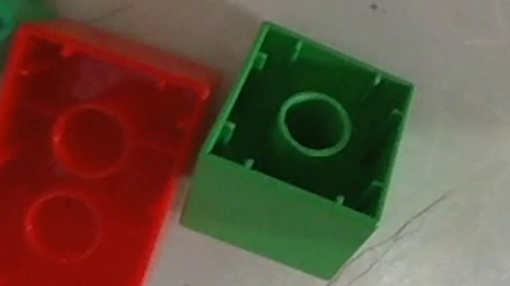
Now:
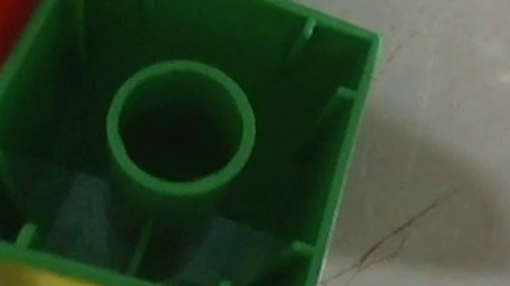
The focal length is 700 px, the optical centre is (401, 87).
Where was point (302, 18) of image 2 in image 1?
[374, 74]
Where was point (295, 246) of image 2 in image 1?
[373, 183]
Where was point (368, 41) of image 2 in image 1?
[409, 87]
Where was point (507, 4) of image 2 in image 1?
[485, 74]
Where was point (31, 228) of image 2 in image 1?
[250, 161]
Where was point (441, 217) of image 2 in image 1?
[447, 206]
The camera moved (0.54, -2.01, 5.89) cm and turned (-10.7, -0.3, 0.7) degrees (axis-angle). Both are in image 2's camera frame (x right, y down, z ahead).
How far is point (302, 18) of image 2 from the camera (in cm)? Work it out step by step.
Same point in image 1: (374, 74)
Lens distortion: small
With the camera's turn undone = (374, 74) rotated by (10.7, 0.3, -0.7) degrees = (376, -58)
Disparity in y = -58 - 18 = -76 px
Pixels from centre = -58 - 87 = -145 px
Depth = (focal length * move down - pixels from centre * move ahead) / disparity = (700 * (-2.01) - (-145) * 5.89) / (-76) = (-1407 - (-854.05)) / (-76) = -552.95 / (-76) = 7.3 cm
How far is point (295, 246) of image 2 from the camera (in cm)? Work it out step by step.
Same point in image 1: (373, 183)
Lens distortion: small
With the camera's turn undone = (373, 183) rotated by (10.7, 0.3, -0.7) degrees = (377, 52)
Disparity in y = 52 - 246 = -194 px
Pixels from centre = 52 - 87 = -35 px
Depth = (focal length * move down - pixels from centre * move ahead) / disparity = (700 * (-2.01) - (-35) * 5.89) / (-194) = (-1407 - (-206.15)) / (-194) = -1200.85 / (-194) = 6.2 cm
